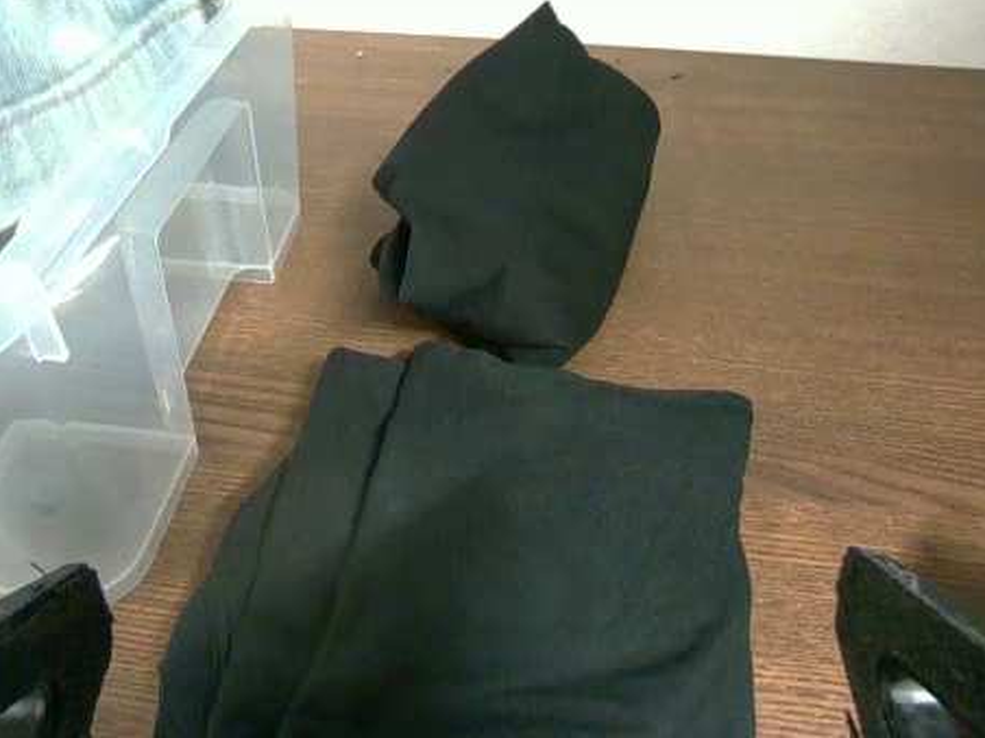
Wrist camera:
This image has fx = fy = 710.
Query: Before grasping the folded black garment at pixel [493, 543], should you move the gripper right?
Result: Yes
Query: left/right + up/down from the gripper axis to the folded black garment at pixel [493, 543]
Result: Right by 0.016 meters, then down by 0.082 meters
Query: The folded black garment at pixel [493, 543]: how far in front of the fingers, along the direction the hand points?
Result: 0.109 meters
